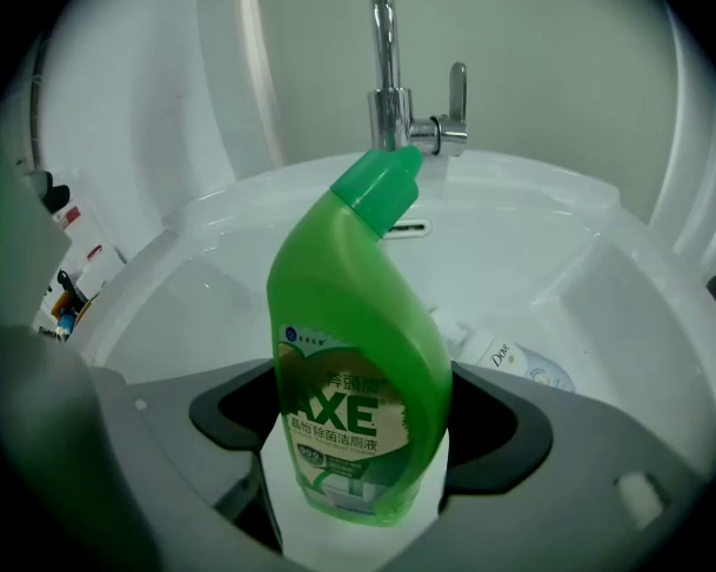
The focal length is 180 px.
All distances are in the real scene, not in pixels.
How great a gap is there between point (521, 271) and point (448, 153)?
0.561 feet

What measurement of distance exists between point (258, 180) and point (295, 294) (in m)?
0.262

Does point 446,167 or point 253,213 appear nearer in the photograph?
point 446,167

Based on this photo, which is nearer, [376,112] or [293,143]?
[376,112]

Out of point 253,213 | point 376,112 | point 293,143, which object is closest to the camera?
point 376,112

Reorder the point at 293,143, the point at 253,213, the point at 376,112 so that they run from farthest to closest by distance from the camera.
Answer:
1. the point at 293,143
2. the point at 253,213
3. the point at 376,112

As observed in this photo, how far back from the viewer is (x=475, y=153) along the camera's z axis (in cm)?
18.3

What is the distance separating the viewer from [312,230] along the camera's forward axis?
0.078 m

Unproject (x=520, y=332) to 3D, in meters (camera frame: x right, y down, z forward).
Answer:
(0.211, 0.064, 0.180)

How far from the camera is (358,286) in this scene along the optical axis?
2.98 inches

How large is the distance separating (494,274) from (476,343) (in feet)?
0.306

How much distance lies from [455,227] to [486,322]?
0.130m

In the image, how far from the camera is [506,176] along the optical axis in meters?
0.182

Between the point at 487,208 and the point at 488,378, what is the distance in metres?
0.164

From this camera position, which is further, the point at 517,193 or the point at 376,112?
the point at 517,193

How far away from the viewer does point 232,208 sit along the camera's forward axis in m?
0.253

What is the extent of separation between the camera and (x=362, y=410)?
0.083 m

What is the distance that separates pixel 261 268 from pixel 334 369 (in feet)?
0.594

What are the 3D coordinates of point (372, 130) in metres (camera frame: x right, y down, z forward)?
(0.014, -0.167, 0.153)

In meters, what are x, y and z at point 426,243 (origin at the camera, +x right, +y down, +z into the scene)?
(0.072, -0.045, 0.177)

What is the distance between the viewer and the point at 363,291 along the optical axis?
0.076 metres

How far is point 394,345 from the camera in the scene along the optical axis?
0.075m

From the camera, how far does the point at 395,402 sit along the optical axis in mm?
77
